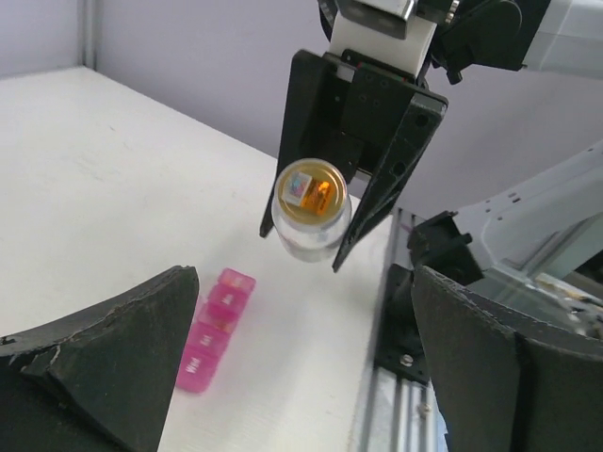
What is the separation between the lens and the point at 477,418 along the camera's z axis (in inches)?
3.58

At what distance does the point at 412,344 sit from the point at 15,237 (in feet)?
1.512

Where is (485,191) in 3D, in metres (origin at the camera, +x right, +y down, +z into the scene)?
(0.347, -0.072, 0.693)

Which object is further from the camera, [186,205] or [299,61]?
[186,205]

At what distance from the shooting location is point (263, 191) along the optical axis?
617 millimetres

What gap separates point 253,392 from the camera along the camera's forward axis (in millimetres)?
345

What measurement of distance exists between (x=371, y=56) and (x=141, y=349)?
0.699 feet

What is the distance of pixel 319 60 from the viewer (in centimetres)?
22.8

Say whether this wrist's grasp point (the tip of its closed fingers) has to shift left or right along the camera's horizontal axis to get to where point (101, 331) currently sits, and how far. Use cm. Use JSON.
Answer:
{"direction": "left", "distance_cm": 4.5}

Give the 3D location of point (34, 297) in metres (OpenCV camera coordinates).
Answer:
(-0.249, 0.063, 0.340)

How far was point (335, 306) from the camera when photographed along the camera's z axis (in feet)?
1.547

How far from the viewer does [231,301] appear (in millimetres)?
388

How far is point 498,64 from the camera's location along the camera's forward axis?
0.282 metres

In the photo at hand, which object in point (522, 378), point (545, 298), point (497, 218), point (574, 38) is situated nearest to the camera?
point (522, 378)

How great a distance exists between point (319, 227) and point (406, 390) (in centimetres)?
29.9

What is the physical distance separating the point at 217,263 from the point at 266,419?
19.6 cm

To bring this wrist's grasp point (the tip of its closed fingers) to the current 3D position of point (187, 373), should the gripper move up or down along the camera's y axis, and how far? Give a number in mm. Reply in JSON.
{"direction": "down", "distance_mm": 104}

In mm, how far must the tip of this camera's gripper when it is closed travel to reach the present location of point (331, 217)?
58

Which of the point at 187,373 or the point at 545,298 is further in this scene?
the point at 545,298

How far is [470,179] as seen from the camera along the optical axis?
690 mm

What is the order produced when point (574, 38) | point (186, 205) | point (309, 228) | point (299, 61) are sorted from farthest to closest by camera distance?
point (186, 205) → point (574, 38) → point (299, 61) → point (309, 228)

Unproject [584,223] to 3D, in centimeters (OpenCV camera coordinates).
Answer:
(50.1, -1.1, 64.7)

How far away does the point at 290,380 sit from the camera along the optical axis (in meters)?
0.367

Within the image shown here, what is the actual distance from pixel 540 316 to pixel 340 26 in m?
0.667

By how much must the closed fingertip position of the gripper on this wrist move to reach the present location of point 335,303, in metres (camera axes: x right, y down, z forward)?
(0.044, 0.077, 0.327)

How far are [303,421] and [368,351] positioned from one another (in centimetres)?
12.6

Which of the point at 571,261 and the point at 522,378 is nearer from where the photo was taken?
the point at 522,378
